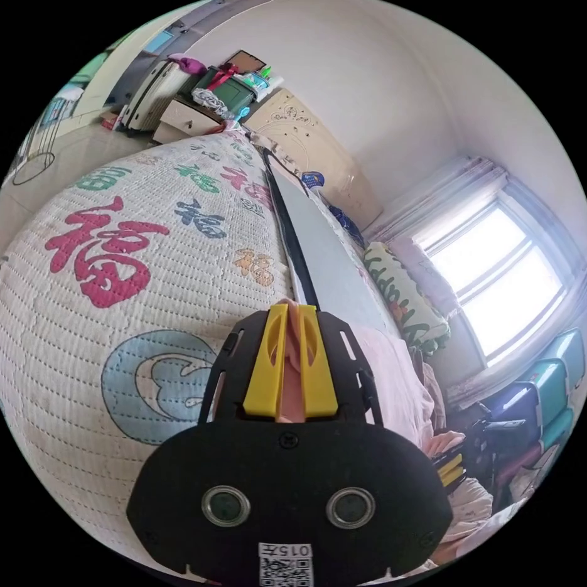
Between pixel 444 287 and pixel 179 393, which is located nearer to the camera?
pixel 179 393

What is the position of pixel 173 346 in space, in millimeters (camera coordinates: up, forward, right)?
(-47, 132, -109)

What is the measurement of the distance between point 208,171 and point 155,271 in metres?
0.392

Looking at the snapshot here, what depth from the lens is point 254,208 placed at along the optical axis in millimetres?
425

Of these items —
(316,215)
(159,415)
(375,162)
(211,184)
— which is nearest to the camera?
(159,415)

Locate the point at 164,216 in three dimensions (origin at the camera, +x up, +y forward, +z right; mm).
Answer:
(110, 194, -181)

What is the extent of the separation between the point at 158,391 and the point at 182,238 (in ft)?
0.612

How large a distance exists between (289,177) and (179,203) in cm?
141.8

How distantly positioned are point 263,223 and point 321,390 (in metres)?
0.406

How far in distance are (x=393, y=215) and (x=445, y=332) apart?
6.457 feet

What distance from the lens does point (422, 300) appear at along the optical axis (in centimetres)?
118.9

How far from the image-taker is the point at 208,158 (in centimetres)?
43.3

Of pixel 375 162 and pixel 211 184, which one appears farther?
pixel 375 162

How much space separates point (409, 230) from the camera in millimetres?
1990

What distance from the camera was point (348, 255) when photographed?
1056mm

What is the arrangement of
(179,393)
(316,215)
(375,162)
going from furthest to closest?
(375,162) > (316,215) > (179,393)

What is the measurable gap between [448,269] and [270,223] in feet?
8.483

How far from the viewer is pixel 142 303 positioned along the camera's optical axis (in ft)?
0.418

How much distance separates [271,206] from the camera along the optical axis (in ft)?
1.754

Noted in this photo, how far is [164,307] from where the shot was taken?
0.472ft

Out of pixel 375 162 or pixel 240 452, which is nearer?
pixel 240 452

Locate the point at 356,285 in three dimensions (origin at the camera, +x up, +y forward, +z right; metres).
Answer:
(0.033, 0.696, 0.261)

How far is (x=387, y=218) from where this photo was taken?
2.374 metres
